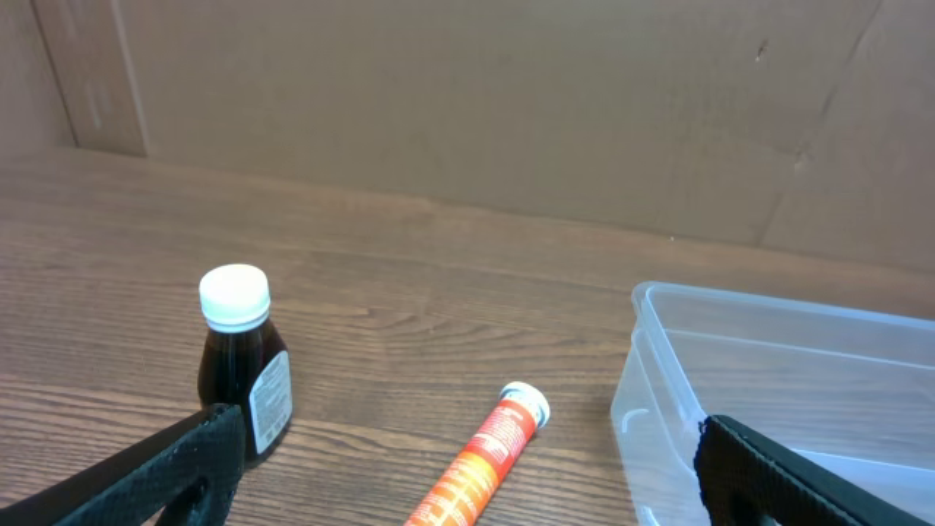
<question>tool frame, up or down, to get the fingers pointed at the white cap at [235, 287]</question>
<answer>down</answer>
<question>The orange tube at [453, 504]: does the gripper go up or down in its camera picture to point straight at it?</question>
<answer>down</answer>
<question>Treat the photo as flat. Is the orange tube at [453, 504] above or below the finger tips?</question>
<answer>below</answer>
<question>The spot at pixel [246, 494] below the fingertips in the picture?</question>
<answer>yes</answer>
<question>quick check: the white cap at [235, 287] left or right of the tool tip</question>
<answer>left</answer>
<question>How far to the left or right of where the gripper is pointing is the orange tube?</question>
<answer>left 0.7 cm</answer>
